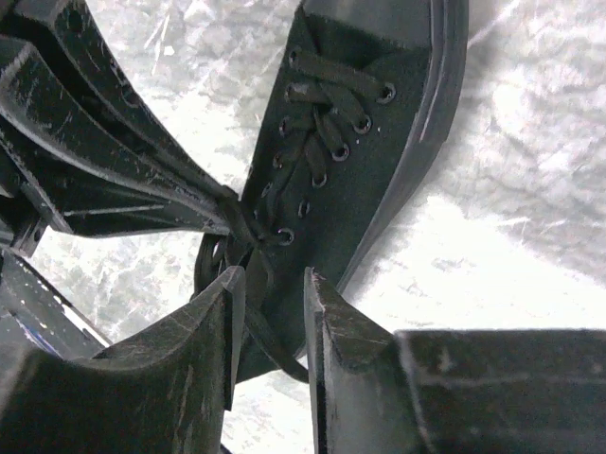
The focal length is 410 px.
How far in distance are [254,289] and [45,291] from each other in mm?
304

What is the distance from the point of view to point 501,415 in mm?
31

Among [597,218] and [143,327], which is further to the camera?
[143,327]

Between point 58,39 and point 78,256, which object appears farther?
point 78,256

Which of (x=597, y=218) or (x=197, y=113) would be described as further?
(x=197, y=113)

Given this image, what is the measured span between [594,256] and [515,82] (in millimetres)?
89

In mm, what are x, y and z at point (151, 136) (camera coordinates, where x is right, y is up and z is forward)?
(-62, 37, 166)

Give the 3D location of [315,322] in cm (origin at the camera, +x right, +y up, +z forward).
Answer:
(0.3, -2.2, 9.5)

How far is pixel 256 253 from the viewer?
0.636ft

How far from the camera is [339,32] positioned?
0.18 meters

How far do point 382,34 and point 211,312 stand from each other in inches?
5.39

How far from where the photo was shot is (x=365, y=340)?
80 millimetres

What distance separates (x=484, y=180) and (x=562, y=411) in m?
0.19

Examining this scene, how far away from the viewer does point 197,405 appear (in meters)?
0.07

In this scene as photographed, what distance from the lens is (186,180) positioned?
17.9 cm

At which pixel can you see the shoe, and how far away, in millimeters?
[365, 141], 191 millimeters

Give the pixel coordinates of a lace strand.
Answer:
(259,326)

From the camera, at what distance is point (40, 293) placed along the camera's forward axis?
40.4cm

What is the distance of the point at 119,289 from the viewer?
1.142 ft
